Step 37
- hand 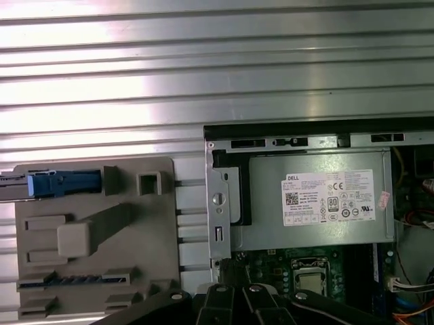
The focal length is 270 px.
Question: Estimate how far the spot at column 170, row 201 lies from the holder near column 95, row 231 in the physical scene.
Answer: 13.6 centimetres

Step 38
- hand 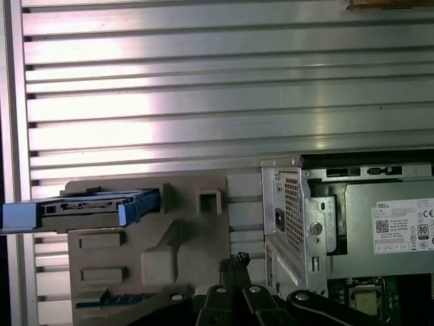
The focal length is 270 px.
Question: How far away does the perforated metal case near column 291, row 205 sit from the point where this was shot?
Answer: Close to 28.1 centimetres.

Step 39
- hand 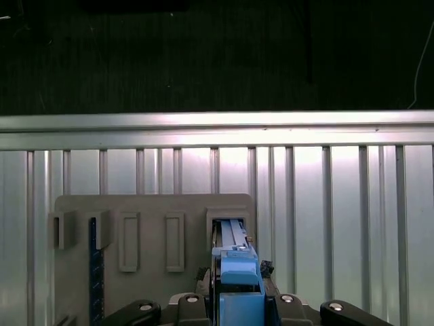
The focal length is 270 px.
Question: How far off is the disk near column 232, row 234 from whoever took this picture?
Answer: I'd estimate 20.1 centimetres.

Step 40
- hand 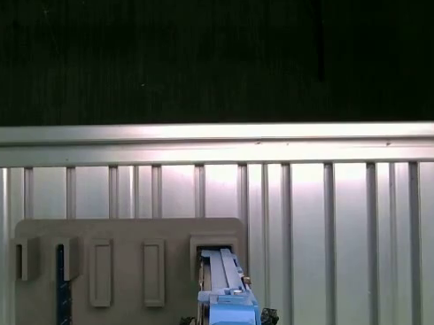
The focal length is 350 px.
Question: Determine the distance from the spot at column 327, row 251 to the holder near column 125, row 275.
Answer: The distance is about 18.5 centimetres.

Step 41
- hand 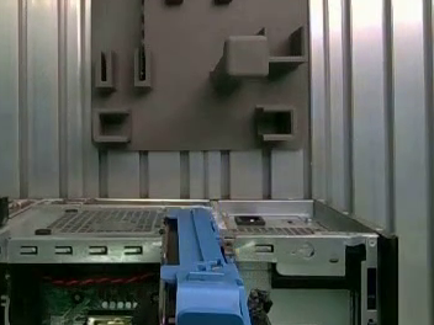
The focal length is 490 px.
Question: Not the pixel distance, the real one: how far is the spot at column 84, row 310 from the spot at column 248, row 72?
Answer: I get 28.1 centimetres.

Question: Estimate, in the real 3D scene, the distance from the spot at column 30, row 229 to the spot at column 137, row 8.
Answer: They're about 23.8 centimetres apart.

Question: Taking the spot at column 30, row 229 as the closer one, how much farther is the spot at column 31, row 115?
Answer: Estimated 13.4 centimetres.

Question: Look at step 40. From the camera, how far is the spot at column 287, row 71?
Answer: Estimated at 117.1 centimetres.

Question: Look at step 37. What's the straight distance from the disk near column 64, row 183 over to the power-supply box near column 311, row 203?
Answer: My estimate is 22.3 centimetres.

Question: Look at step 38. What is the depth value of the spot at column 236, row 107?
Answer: Depth: 37.1 centimetres.

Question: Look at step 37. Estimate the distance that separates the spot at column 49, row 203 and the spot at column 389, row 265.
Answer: It's about 46.8 centimetres.

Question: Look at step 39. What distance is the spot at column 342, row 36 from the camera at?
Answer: 110.6 centimetres or so.

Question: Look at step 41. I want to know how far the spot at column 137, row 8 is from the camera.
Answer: 45.4 centimetres, roughly.

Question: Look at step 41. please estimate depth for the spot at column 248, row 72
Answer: Its depth is about 33.0 centimetres.

